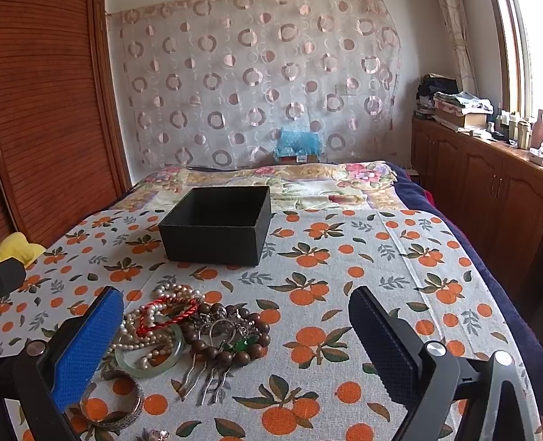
How far does pixel x=311, y=154 lie from the point of view of this shot? Answer in millimeters. A rough figure will do. Answer in JSON.
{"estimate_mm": 2075}
What's the distance between pixel x=311, y=154 and pixel x=367, y=416? Answer in millimeters. A rough figure will do. Answer in JSON.
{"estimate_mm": 2031}
Need the closer of pixel x=30, y=201 and pixel x=10, y=179 to the camera. Answer in JSON.
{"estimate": "pixel x=10, y=179"}
Which is closer to where the photo was taken from, pixel x=367, y=416 or pixel x=272, y=118? Answer in JSON.
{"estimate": "pixel x=367, y=416"}
How much is the distance from pixel x=240, y=347 to pixel x=30, y=201? Answer in millimeters. A rough figure will do. Answer in JSON.
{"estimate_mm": 1019}
I'd like to know the distance between pixel x=10, y=179 and pixel x=205, y=196. Answer in millimeters. A rough figure will do. Answer in JSON.
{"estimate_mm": 813}
Let me know the depth of pixel x=240, y=347. Answer in millimeters. A rough figure will do. Answer in JSON.
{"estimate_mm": 226}
Check whether the distance from the camera to pixel x=205, y=196 exceeds 1000 mm. Answer in JSON.
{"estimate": false}
